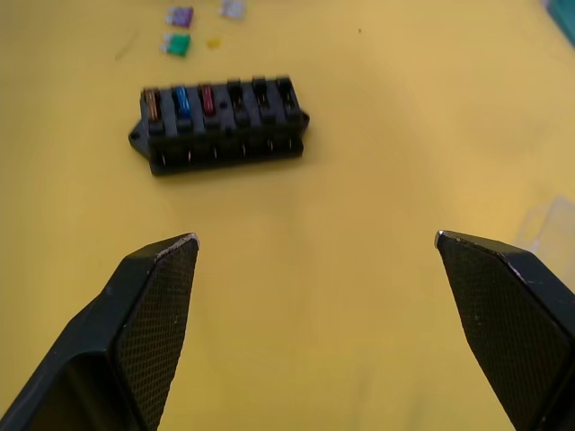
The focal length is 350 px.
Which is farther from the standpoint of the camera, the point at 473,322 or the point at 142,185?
the point at 142,185

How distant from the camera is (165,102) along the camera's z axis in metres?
0.191

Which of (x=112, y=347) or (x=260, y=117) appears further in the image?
(x=260, y=117)

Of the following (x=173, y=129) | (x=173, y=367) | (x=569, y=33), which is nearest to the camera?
(x=173, y=367)

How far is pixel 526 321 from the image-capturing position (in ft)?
0.215

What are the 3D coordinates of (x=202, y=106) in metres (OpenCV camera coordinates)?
(-0.047, -0.059, 0.192)

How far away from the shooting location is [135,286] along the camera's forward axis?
6.6 centimetres

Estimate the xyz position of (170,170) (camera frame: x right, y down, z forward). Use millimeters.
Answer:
(-67, -25, 197)

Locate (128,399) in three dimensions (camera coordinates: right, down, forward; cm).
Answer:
(-2.8, 3.2, 6.0)

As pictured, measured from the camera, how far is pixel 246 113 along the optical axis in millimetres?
194

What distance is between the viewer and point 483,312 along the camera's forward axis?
0.263 ft

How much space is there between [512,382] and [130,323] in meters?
0.075

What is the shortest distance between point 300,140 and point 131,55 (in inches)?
5.25

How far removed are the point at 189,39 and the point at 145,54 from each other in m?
0.033

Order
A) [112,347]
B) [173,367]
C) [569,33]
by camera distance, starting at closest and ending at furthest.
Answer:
[112,347], [173,367], [569,33]

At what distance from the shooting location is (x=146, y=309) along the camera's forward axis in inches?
2.59

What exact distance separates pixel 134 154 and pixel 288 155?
0.093 metres

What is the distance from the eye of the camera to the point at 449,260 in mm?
98

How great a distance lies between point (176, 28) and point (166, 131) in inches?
4.73

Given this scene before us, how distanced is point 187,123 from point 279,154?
5.9 cm

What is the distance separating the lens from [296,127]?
205mm

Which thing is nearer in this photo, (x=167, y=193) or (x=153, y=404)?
(x=153, y=404)

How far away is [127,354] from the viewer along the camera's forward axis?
0.059 meters
